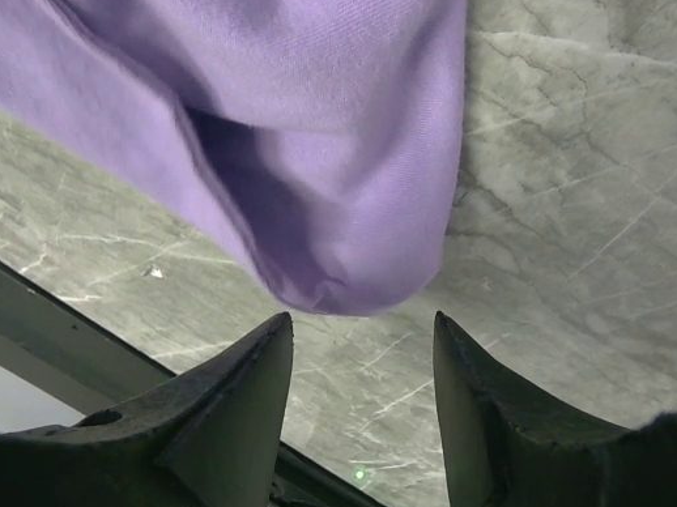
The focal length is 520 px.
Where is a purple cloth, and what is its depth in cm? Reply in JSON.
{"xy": [271, 92], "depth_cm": 10.1}
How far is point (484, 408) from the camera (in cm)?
8.1
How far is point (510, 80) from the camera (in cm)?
11.8
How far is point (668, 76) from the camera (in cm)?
10.8
